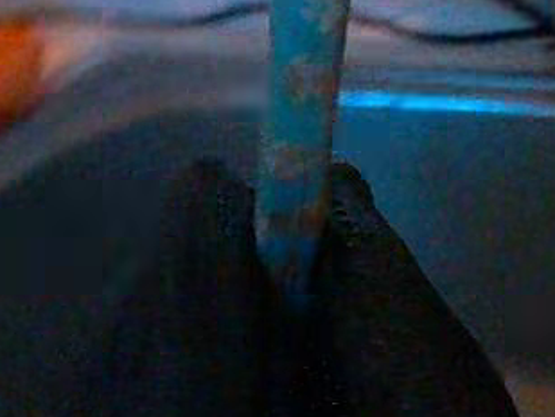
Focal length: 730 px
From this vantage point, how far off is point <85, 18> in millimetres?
I'd estimate 458 mm.
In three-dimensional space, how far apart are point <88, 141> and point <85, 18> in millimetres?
About 160 mm, straight-line.
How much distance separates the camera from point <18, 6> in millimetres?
The depth is 474 mm.
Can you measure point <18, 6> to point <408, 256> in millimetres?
That's roughly 465 mm.
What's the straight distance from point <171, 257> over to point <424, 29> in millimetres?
352 mm
